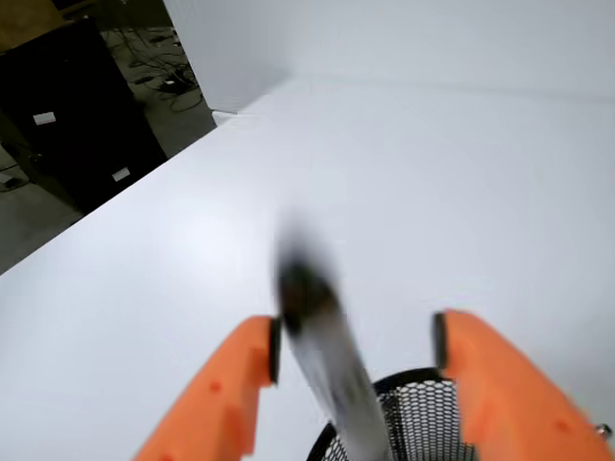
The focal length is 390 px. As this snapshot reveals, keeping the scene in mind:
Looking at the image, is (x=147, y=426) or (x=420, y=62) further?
(x=420, y=62)

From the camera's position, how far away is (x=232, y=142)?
523mm

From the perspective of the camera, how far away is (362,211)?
14.11 inches

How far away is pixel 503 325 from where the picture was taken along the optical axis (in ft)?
0.801

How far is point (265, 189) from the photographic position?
42.3 cm

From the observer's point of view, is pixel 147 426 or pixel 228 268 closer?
pixel 147 426

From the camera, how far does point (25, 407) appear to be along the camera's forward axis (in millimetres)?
288

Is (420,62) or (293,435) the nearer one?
(293,435)

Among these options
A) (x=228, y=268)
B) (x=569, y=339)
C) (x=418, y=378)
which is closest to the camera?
(x=418, y=378)

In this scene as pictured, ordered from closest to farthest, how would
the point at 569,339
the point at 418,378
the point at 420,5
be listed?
1. the point at 418,378
2. the point at 569,339
3. the point at 420,5

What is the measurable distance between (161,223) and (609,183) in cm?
41.9

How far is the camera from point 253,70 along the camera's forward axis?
27.18 inches

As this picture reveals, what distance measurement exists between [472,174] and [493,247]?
9.4 centimetres

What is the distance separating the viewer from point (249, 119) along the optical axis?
56.1 centimetres

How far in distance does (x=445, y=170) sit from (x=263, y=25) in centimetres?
41.4

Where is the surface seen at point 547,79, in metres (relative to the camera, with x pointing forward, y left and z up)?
(0.413, -0.260, 0.165)

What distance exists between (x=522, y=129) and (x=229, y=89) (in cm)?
55.6

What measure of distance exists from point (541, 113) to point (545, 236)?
18.3cm

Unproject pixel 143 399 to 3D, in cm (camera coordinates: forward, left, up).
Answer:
(27.0, 11.1, -11.5)

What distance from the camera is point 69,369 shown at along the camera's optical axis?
12.01 inches

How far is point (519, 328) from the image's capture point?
0.240m

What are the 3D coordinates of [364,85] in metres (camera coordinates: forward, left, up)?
(0.551, -0.081, 0.207)

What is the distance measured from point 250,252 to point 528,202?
0.792 feet
